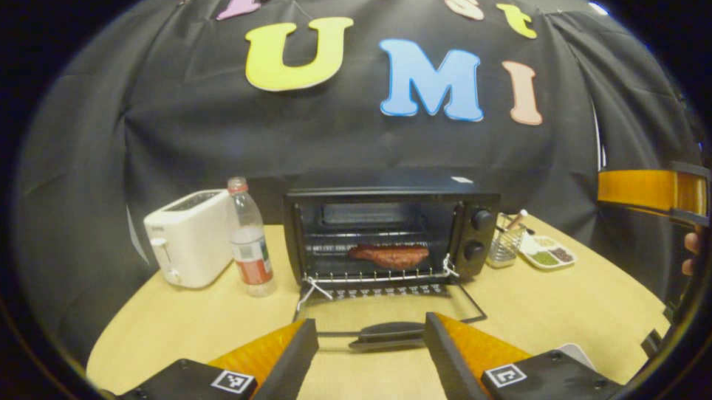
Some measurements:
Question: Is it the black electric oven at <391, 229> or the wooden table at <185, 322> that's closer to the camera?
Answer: wooden table

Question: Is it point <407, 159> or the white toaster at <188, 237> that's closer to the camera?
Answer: white toaster at <188, 237>

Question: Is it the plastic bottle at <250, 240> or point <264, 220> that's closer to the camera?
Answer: plastic bottle at <250, 240>

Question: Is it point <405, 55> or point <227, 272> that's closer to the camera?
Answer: point <227, 272>

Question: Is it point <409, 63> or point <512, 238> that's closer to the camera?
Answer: point <512, 238>

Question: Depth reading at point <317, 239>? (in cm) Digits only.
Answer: 51.9

